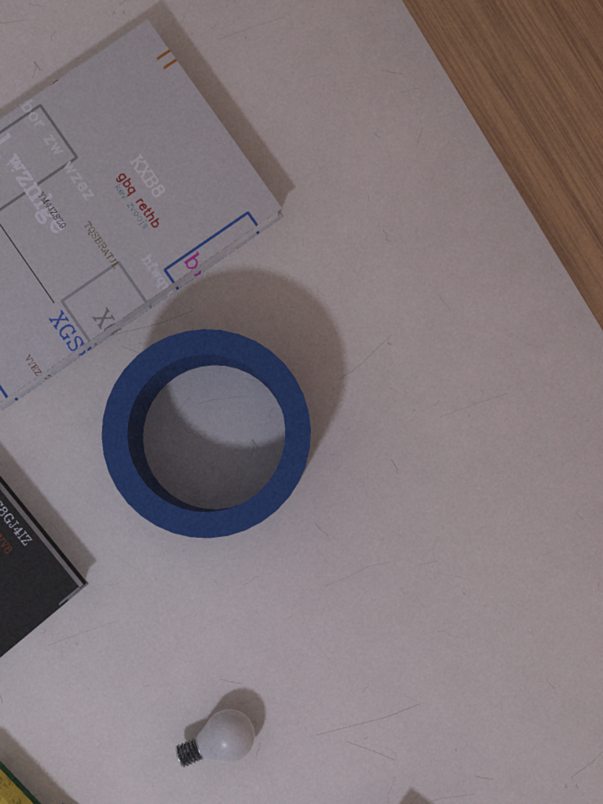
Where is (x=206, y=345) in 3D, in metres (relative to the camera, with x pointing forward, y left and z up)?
(0.491, 0.046, 0.028)

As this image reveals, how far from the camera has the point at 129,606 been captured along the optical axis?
529 mm

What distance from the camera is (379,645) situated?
0.527 m

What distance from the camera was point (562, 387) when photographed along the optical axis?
537 mm

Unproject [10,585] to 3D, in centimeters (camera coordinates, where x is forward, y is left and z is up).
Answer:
(51.0, 14.6, -9.2)

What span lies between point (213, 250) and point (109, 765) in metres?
0.272

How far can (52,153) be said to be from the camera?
52.8 centimetres

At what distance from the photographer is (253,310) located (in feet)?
1.773

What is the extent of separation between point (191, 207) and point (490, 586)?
0.251m

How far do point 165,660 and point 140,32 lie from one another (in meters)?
0.329

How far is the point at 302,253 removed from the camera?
54.3cm

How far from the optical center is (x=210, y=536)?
0.484 m

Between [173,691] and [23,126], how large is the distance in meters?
0.304

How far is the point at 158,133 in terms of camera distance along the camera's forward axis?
0.528 metres

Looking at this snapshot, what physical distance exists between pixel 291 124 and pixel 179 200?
0.077 m

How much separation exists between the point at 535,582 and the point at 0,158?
35.6 cm

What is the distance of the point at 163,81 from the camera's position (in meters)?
0.530

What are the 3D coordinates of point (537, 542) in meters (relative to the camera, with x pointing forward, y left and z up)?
(0.531, -0.124, -0.074)
